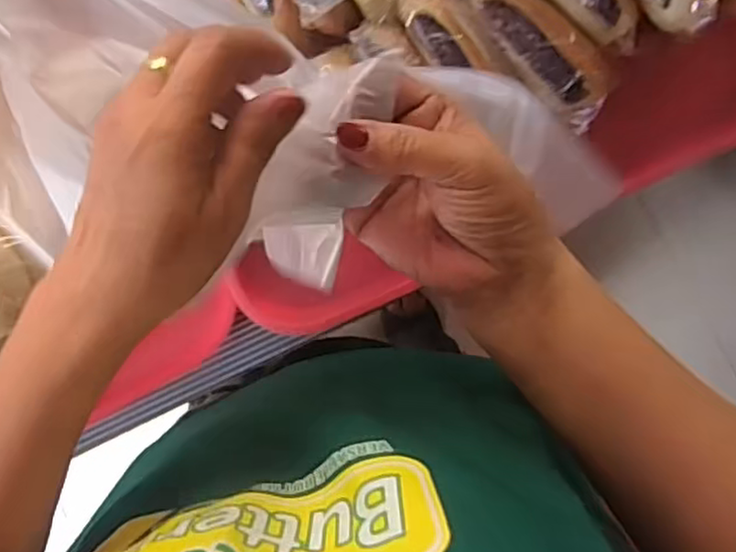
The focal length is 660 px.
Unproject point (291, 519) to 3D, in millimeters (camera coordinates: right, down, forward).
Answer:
(-33, 97, 276)

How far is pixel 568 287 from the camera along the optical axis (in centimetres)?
31.8

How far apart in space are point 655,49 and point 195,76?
0.382 meters

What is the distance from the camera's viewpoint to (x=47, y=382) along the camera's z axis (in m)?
0.244

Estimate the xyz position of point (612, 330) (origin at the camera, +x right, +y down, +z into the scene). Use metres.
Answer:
(0.102, 0.021, 0.321)

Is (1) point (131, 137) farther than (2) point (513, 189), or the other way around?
(2) point (513, 189)

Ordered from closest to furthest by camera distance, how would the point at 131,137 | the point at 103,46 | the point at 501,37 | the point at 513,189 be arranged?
the point at 131,137 → the point at 513,189 → the point at 103,46 → the point at 501,37

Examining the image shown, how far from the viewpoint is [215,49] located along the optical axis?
0.769 feet

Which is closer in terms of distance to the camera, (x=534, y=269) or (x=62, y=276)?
(x=62, y=276)

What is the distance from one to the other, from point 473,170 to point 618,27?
23.3 centimetres

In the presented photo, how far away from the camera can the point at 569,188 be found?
346mm

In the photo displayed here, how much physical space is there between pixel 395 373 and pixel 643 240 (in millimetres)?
1020

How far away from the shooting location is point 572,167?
34.5 centimetres

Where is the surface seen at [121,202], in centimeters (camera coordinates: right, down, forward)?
(-9.1, -2.7, 22.9)

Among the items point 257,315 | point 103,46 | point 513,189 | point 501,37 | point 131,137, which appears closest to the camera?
point 131,137

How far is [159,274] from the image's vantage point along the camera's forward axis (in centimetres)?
23.9

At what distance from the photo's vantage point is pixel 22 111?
0.312 metres

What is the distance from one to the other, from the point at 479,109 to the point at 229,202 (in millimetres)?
150

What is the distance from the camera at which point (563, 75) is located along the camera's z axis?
0.439m

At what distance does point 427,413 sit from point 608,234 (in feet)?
3.352

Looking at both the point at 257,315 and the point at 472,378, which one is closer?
the point at 472,378

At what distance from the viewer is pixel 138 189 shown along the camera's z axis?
8.92 inches
